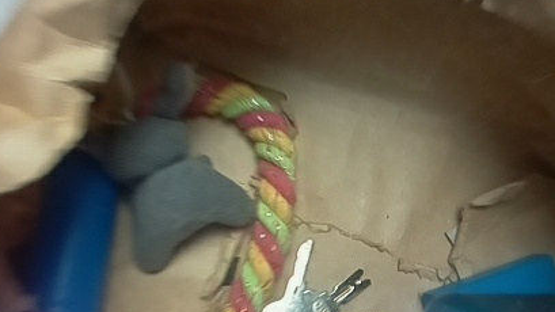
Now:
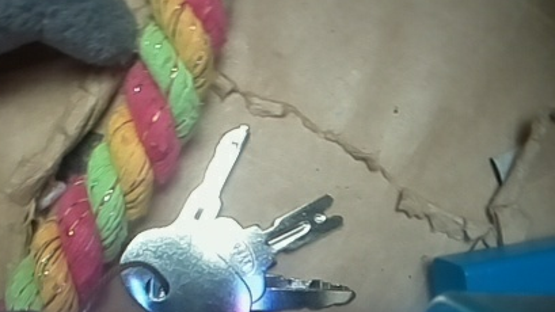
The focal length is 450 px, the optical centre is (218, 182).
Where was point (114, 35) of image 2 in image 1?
[248, 213]
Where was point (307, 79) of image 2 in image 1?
[338, 209]
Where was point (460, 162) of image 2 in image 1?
[428, 238]
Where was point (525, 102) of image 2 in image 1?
[458, 199]
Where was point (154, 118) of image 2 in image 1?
[272, 249]
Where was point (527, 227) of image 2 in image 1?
[471, 267]
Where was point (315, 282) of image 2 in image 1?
out of view
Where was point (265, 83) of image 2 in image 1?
[316, 215]
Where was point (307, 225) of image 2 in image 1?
[352, 287]
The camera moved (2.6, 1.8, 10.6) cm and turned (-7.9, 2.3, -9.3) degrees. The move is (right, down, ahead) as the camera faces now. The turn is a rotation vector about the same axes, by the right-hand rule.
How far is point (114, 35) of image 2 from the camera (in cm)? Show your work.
Same point in image 1: (248, 213)
Lens distortion: small
Without the rotation = (248, 213) rotated by (7.9, -2.3, 9.3) degrees = (230, 154)
Disparity in y = 154 − 35 = 119 px
Pixels from centre = 154 − 182 = -28 px
Depth = (focal length × move down − pixels from centre × move ahead) ÷ disparity = (450 × 1.8 − (-28) × 10.6) ÷ 119 = (810 − (-296.8)) ÷ 119 = 1106.8 ÷ 119 = 9.3 cm
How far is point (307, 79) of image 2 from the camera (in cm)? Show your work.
Same point in image 1: (338, 209)
Lens distortion: small
Without the rotation = (338, 209) rotated by (7.9, -2.3, 9.3) degrees = (318, 165)
Disparity in y = 165 − 79 = 86 px
Pixels from centre = 165 − 182 = -17 px
Depth = (focal length × move down − pixels from centre × move ahead) ÷ disparity = (450 × 1.8 − (-17) × 10.6) ÷ 86 = (810 − (-180.2)) ÷ 86 = 990.2 ÷ 86 = 11.5 cm
